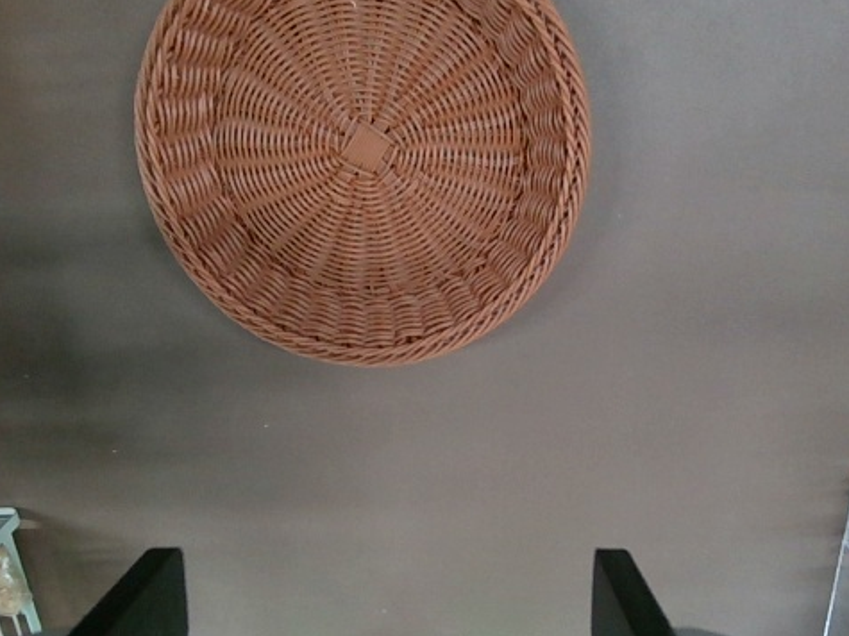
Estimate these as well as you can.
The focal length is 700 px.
Which direction, up or down in its own view, must the hand go to point right at the basket at pixel (363, 106)? Format: JSON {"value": "up"}
how much further does the gripper need to advance to be level with the basket at pixel (363, 106)
In inches, please. Format: JSON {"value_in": 13.6}
State the lateral offset of the basket at pixel (363, 106) with respect to the gripper tips. In inches, please. Format: JSON Positive means right. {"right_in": -1.7}
